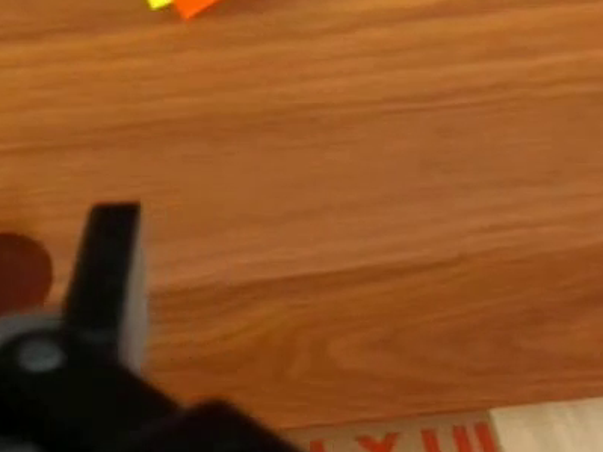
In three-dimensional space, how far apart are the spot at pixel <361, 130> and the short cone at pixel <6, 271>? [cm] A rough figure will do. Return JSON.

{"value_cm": 16}

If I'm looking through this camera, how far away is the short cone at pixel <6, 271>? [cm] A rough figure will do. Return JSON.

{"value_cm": 46}

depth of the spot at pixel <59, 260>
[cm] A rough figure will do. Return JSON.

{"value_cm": 48}

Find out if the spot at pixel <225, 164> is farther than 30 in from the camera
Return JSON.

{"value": false}

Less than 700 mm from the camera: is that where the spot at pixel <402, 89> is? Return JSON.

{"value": true}

